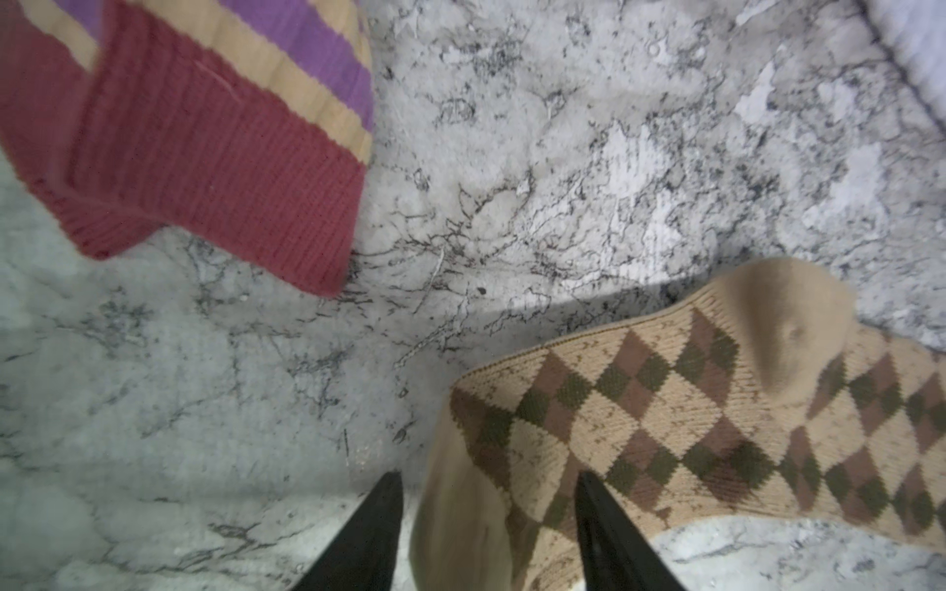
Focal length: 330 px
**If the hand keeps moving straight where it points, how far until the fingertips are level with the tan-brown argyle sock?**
Close to 1.3 inches.

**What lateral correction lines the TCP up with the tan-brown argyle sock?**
Just about 3.8 inches right.

